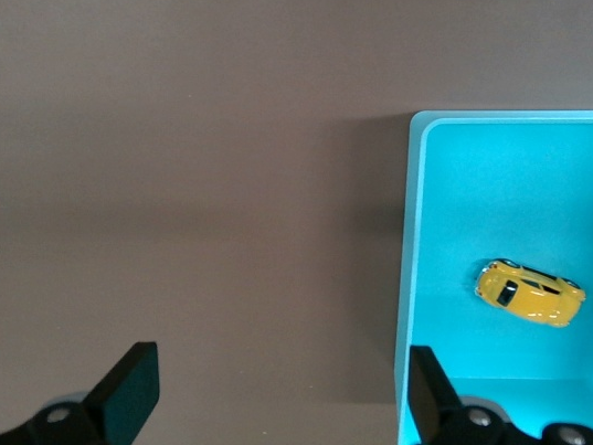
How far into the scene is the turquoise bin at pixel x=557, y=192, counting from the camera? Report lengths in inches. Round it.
16
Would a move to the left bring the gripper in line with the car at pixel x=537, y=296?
no
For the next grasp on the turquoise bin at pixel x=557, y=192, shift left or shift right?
right
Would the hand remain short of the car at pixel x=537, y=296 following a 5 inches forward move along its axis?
yes
